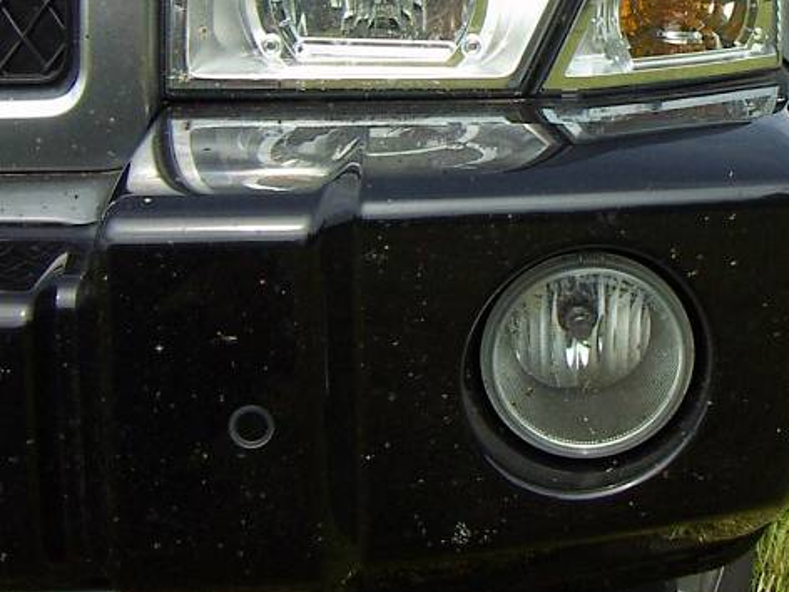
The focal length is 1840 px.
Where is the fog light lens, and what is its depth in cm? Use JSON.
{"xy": [587, 355], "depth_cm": 101.6}
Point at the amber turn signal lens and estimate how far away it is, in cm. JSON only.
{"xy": [674, 19], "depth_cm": 111.6}
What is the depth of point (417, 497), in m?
0.98
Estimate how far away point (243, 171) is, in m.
1.00
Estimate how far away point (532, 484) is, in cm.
99.6
